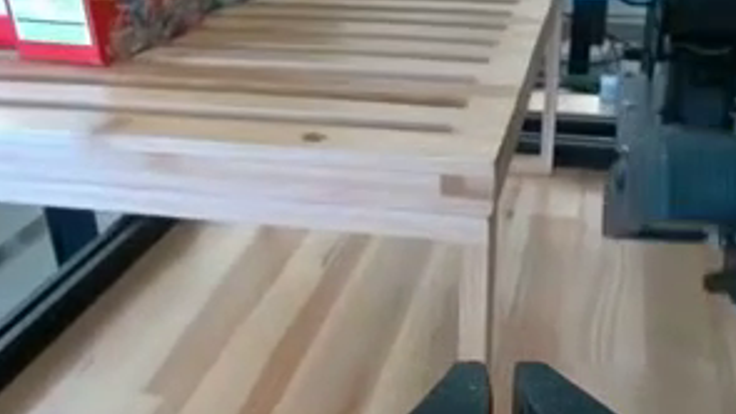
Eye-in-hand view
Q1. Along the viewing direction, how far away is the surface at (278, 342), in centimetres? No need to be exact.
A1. 44 centimetres

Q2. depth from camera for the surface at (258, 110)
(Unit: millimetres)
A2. 276 millimetres

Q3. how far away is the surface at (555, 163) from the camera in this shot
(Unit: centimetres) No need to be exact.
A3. 64 centimetres

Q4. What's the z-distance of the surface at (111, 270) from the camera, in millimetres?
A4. 513 millimetres

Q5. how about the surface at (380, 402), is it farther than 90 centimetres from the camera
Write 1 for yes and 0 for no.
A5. 0

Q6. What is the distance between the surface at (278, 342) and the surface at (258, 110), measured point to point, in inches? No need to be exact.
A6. 8 inches

